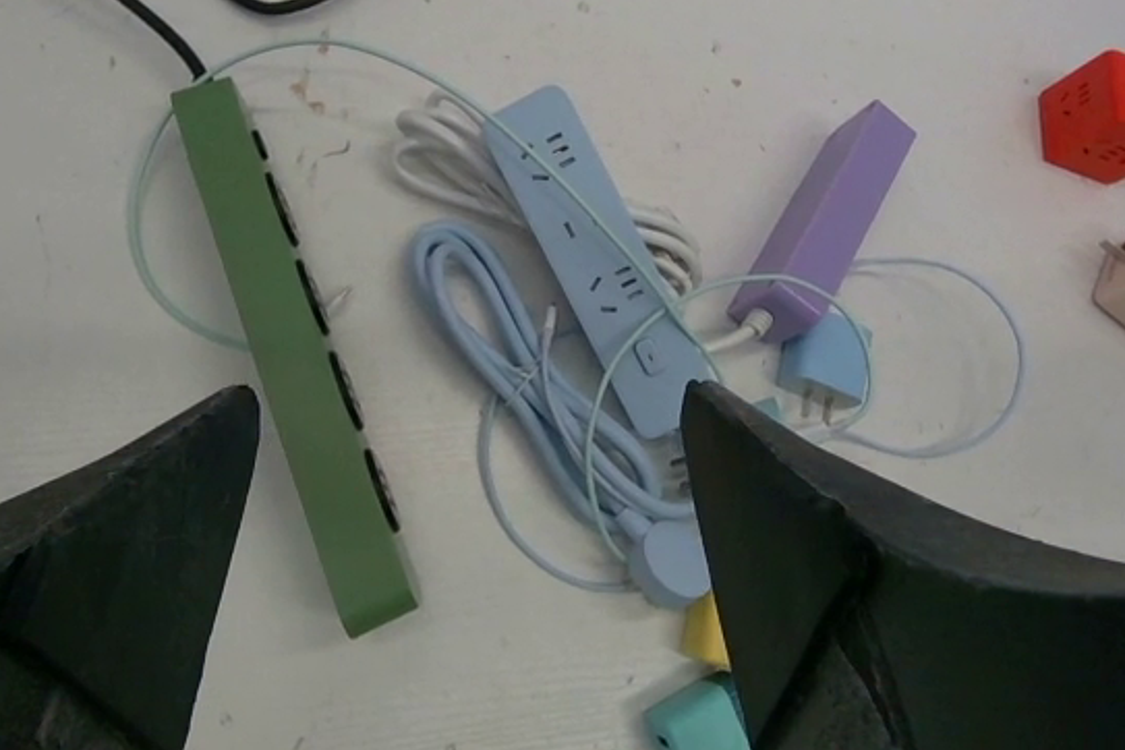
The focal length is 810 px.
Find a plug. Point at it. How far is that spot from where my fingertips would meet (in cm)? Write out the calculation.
Where the fingertips would meet: at (472, 395), depth: about 14.8 cm
Plug: at (823, 367), depth: about 42.2 cm
Forward = object depth - fingertip depth = 42.2 - 14.8 = 27.4 cm
Right of the fingertips: about 16.9 cm
Down from the fingertips: about 3.1 cm
Total distance = sqrt(forward^2 + right^2 + down^2) = sqrt(27.4^2 + 16.9^2 + 3.1^2) = 32.3 cm
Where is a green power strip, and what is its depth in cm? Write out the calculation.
Location: (307, 390)
Edges: (206, 84), (387, 620)
Apparent size = sqrt((387 - 206)^2 + (620 - 84)^2) = 566 px
True size: about 24.3 cm
Distance from the camera = focal length * true size / apparent size = 810 * 24.3 / 566 = 34.8 cm
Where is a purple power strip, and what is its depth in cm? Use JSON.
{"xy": [819, 235], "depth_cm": 42.3}
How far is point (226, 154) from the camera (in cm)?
35.5
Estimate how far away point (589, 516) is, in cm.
37.5
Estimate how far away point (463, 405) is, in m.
0.391
